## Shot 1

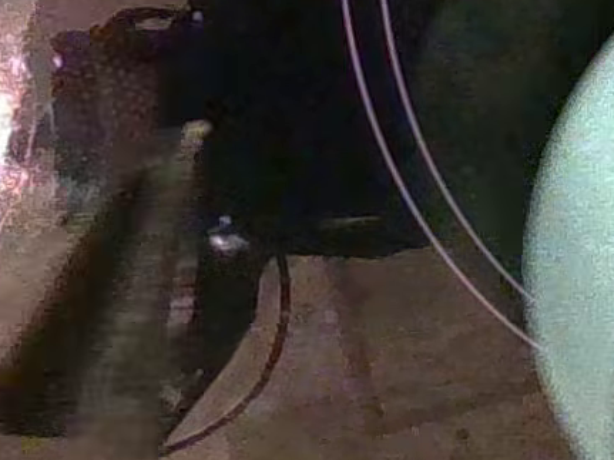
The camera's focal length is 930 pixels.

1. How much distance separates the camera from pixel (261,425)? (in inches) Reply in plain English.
About 6.6 in.
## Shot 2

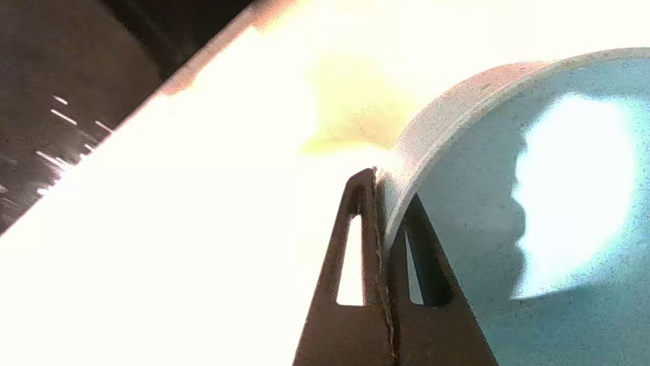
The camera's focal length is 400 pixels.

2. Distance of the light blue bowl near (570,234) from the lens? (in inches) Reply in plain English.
Close to 6.0 in.
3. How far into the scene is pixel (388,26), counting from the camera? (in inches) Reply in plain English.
It's 13.3 in away.
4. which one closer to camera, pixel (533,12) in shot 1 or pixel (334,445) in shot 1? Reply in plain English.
The closer one is pixel (533,12) in shot 1.
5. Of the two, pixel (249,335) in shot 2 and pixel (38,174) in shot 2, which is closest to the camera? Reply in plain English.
Closer: pixel (38,174) in shot 2
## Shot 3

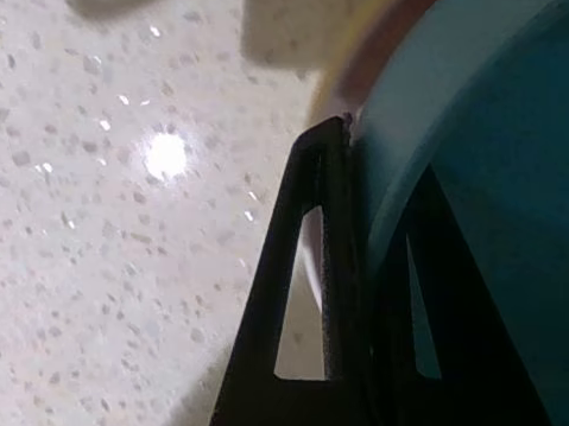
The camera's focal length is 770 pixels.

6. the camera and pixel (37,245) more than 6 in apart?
yes
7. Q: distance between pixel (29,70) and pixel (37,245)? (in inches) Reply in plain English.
Around 2.0 in, point to point.
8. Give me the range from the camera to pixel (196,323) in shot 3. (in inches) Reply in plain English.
Maybe 8.8 in.
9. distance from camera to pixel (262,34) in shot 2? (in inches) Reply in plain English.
11.9 in.
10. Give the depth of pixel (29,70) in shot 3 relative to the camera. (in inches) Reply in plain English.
Roughly 7.7 in.
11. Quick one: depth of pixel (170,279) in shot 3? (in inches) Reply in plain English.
Around 8.6 in.
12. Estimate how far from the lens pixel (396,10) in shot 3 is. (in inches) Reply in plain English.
Depth: 7.3 in.
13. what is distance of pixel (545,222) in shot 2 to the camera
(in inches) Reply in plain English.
Roughly 6.1 in from the viewpoint.
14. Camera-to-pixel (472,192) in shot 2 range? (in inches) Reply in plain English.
Around 6.0 in.
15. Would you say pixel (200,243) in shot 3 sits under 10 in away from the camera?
yes
